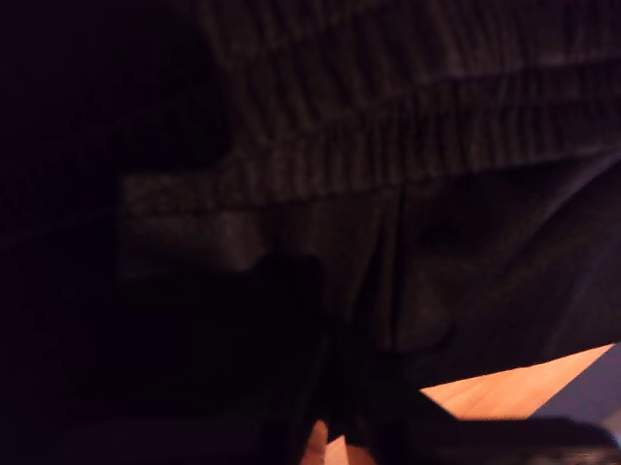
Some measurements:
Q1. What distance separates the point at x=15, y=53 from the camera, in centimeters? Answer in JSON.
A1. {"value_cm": 8.8}

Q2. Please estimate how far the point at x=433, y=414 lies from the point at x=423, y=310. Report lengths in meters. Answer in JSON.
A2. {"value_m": 0.072}

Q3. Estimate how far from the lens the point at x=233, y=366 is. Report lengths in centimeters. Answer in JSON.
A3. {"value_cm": 13.3}

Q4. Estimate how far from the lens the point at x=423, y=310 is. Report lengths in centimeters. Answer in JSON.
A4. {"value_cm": 14.7}

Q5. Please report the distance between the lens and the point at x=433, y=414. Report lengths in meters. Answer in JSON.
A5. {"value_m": 0.077}

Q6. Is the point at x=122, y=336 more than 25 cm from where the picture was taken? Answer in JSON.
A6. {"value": false}

